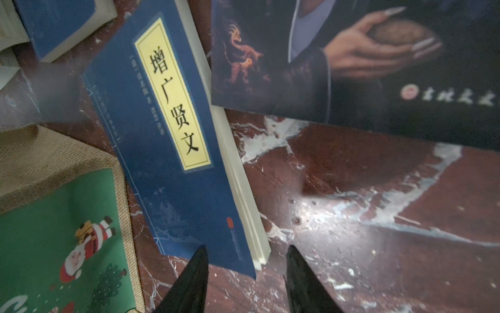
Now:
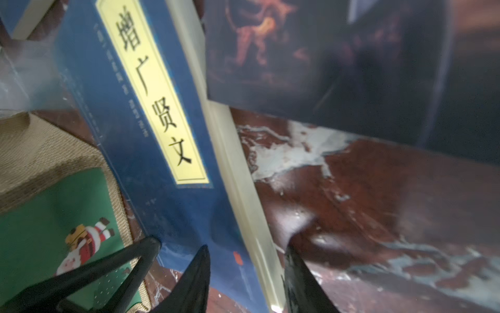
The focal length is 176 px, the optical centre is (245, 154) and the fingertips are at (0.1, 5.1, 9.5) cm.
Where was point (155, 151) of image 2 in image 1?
[168, 145]
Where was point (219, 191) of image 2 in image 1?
[218, 169]
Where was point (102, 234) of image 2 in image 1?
[105, 233]
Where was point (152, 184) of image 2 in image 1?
[161, 174]
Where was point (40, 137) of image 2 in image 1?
[50, 145]
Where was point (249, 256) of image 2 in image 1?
[240, 218]
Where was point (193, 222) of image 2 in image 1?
[195, 202]
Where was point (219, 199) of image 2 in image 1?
[218, 175]
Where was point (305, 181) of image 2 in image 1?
[277, 159]
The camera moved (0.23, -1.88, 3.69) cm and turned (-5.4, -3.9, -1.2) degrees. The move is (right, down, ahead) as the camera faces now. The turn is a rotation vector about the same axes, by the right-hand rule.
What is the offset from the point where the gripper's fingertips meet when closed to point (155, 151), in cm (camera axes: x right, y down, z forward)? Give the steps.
Match in image 1: (168, 145)
Lens distortion: small
Corrected for the turn = (168, 145) rotated by (5.4, 3.9, 1.2) degrees = (182, 127)
Disparity in x = 182 - 155 = 27 px
Pixels from centre = 182 - 245 = -63 px
Depth = (focal length * move right - pixels from centre * move ahead) / disparity = (176 * 0.23 - (-63) * 3.69) / 27 = (40.48 - (-232.47)) / 27 = 272.95 / 27 = 10.1 cm
Right of the camera = (x - centre x) * depth / focal length = (155 - 245) * 10.1 / 176 = -5.2 cm
Down from the camera = (y - centre y) * depth / focal length = (151 - 154) * 10.1 / 176 = -0.2 cm
From the fingertips = (right, down, depth) - fingertips = (-5.2, -0.2, 10.1) - (0.1, 5.1, 9.5) = (-5.3, -5.3, 0.6) cm
Between the fingers? no
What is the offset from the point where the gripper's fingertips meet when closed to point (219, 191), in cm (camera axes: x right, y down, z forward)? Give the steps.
Match in image 1: (218, 169)
Lens distortion: small
Corrected for the turn = (218, 169) rotated by (5.4, 3.9, 1.2) degrees = (230, 152)
Disparity in y = 152 - 191 = -39 px
Pixels from centre = 152 - 154 = -2 px
Depth = (focal length * move down - pixels from centre * move ahead) / disparity = (176 * (-1.88) - (-2) * 3.69) / (-39) = (-330.88 - (-7.38)) / (-39) = -323.5 / (-39) = 8.3 cm
Right of the camera = (x - centre x) * depth / focal length = (219 - 245) * 8.3 / 176 = -1.2 cm
Down from the camera = (y - centre y) * depth / focal length = (191 - 154) * 8.3 / 176 = 1.7 cm
From the fingertips = (right, down, depth) - fingertips = (-1.2, 1.7, 8.3) - (0.1, 5.1, 9.5) = (-1.3, -3.4, -1.2) cm
Between the fingers? no
